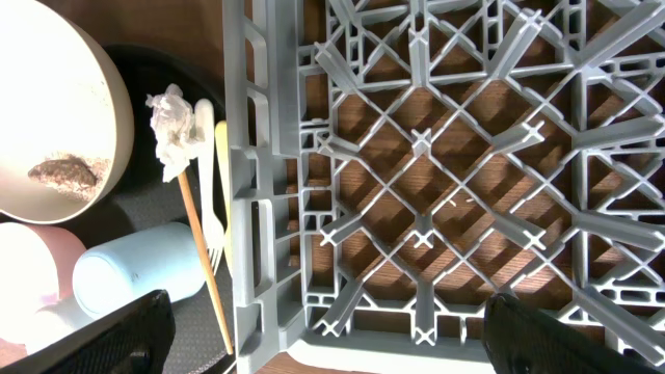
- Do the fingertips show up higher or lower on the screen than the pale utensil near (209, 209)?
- The fingertips are lower in the photo.
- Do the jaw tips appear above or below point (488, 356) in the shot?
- The jaw tips appear above point (488, 356) in the shot.
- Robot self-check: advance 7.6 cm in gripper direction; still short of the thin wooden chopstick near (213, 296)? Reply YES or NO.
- YES.
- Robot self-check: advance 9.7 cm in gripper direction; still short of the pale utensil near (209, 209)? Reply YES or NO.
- YES.
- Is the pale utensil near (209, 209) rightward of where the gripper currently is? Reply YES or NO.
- NO.
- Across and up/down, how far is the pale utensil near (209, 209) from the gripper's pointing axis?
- In the tool frame, pointing the fingers straight at the pale utensil near (209, 209) calls for a shift of 10.9 cm left and 7.3 cm down.
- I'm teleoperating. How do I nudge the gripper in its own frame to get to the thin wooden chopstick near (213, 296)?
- You'd move 10.5 cm left, 14.6 cm down and 16.2 cm forward.
